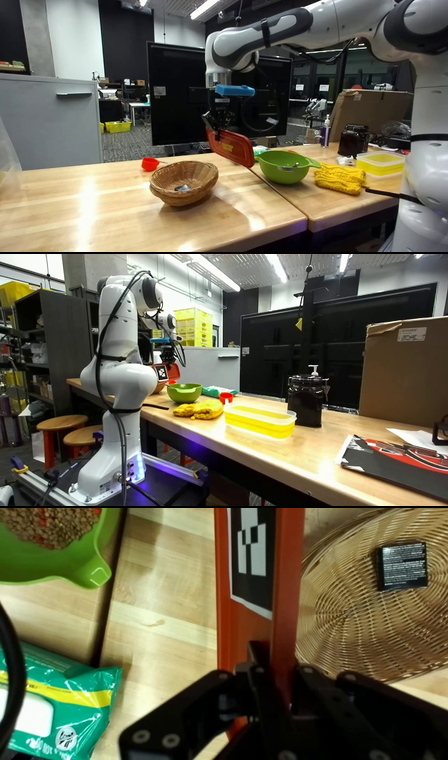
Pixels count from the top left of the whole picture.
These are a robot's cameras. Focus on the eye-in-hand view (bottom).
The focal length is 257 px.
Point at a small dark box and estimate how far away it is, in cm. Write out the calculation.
Pixel: (404, 567)
Edge pixels: (399, 543), (404, 589)
Apparent size = sqrt((404 - 399)^2 + (589 - 543)^2) = 46 px
Actual size ≈ 4.7 cm
Distance = focal length * actual size / apparent size = 257 * 4.7 / 46 = 26.3 cm
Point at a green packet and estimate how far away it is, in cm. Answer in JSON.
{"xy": [70, 704], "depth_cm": 31.6}
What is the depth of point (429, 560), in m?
0.28
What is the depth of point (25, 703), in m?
0.31
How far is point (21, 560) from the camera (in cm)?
27.6
